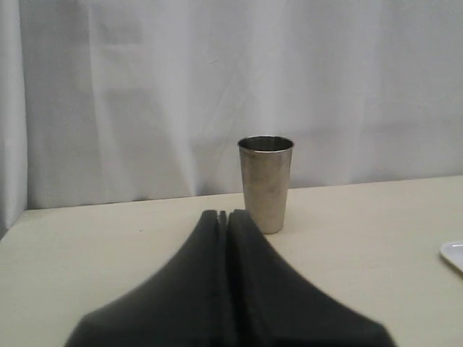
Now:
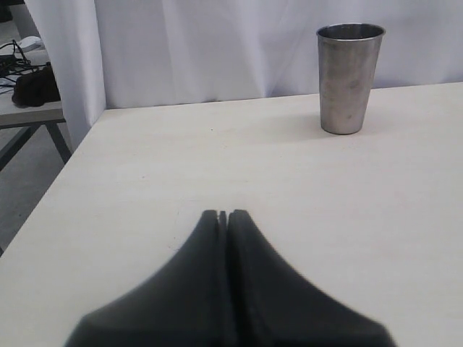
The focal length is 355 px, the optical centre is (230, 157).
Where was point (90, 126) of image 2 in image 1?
[7, 229]
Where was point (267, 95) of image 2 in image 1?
[197, 193]
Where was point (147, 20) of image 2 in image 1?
[79, 125]
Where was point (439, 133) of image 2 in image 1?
[348, 231]
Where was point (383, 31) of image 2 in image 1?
[292, 144]
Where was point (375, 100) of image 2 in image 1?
[293, 199]
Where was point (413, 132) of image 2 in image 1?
[327, 230]
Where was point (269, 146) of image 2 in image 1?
hidden
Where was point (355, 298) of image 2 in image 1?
out of view
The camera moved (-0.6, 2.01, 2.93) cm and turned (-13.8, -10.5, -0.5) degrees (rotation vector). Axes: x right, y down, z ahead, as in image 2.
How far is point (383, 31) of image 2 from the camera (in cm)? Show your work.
Match in image 1: (292, 144)
Lens distortion: small
With the camera's turn undone = (292, 144) rotated by (13.8, 10.5, 0.5) degrees = (367, 53)
Disparity in y = 53 − 31 = 22 px
Pixels from centre = 53 − 157 = -104 px
Depth = (focal length × move down − pixels from centre × move ahead) / disparity = (355 × 2.01 − (-104) × 2.93) / 22 = (713.55 − (-304.72)) / 22 = 1018.27 / 22 = 46.3 cm
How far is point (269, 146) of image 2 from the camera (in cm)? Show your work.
Match in image 1: hidden, so can't triangulate
Depth ≈ 52.7 cm
